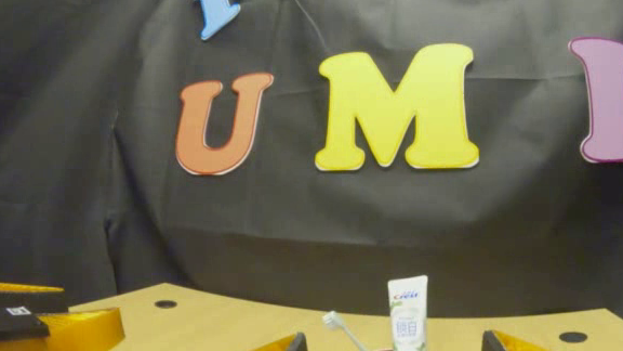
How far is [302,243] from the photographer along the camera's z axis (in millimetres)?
768

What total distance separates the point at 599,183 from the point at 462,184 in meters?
0.275

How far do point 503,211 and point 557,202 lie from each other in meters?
0.108

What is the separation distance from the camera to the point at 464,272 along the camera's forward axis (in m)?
0.613

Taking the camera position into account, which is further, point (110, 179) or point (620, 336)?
point (110, 179)

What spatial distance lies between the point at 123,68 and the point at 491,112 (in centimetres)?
129.4

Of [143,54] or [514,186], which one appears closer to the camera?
[514,186]

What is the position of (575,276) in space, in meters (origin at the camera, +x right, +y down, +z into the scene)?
(0.502, 0.229, 0.505)

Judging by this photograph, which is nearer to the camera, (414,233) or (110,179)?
(414,233)

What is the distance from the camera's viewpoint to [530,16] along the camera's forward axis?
0.598 metres

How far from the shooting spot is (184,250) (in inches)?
37.19

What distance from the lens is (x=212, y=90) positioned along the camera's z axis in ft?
3.313

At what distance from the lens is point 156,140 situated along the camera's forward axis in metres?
1.086

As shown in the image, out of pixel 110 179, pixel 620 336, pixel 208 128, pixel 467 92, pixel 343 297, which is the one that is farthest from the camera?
pixel 110 179

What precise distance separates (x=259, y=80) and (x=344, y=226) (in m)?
0.514

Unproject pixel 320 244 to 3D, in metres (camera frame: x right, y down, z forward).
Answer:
(0.017, 0.169, 0.749)

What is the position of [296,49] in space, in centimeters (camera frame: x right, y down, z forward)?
(-5.5, -38.6, 89.5)

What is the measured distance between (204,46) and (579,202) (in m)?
1.181

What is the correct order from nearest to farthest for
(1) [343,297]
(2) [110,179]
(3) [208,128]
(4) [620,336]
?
(4) [620,336], (1) [343,297], (3) [208,128], (2) [110,179]

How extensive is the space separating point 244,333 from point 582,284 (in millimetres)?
672

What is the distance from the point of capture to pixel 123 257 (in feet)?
3.634

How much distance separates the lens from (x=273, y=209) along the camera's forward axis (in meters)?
0.823

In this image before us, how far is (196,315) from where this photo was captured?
2.241 ft
